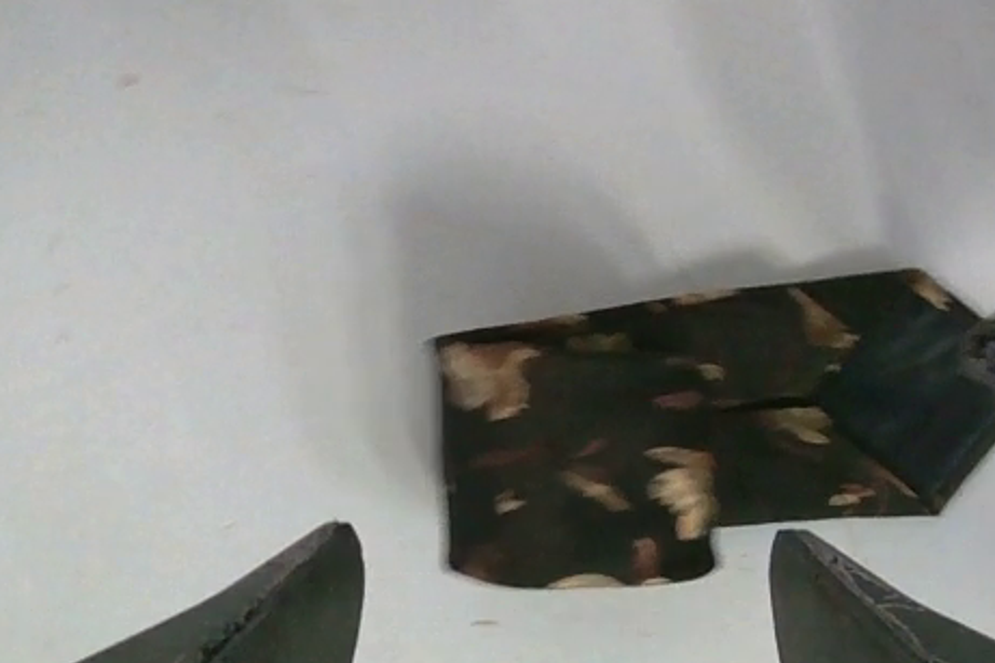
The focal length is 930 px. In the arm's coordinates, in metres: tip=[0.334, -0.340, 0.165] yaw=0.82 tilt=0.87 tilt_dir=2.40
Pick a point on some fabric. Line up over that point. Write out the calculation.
Fabric: pixel (657, 420)
Spot straight below the gripper: (564, 501)
Offset right in the picture ≈ 0.025 m
Offset up in the picture ≈ 0.022 m
Picture right, in the arm's axes = (cos(yaw), sin(yaw)) = (cos(0.82), sin(0.82)) = (0.682, 0.731)
Picture up, in the arm's axes = (-sin(yaw), cos(yaw)) = (-0.731, 0.682)
Move = offset right · picture right + offset up · picture up = 0.025 · (0.682, 0.731) + 0.022 · (-0.731, 0.682) = (0.001, 0.033) m
Target = tip + move = (0.334, -0.340) + (0.001, 0.033) = (0.335, -0.307) m
Distance to move = √(0.001² + 0.033²) = 0.033 m
Already lined up (within 0.02 m)? 0.033 ≥ 0.02, so no
